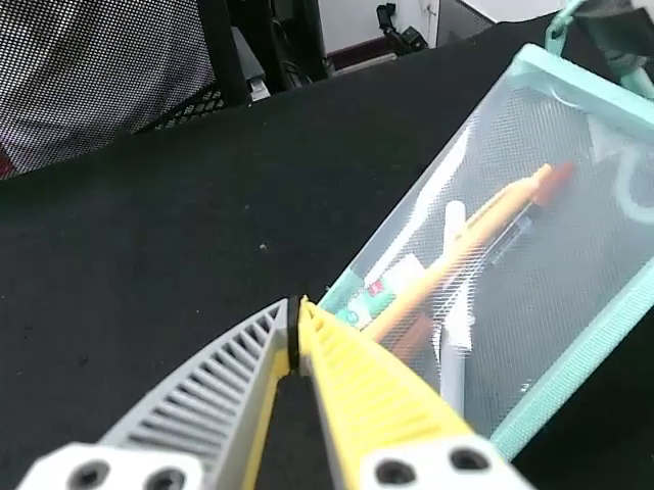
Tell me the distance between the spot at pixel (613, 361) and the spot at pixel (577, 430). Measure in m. ~0.047 m
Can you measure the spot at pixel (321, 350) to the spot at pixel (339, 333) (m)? ~0.009 m
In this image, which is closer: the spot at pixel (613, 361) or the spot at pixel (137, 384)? the spot at pixel (613, 361)
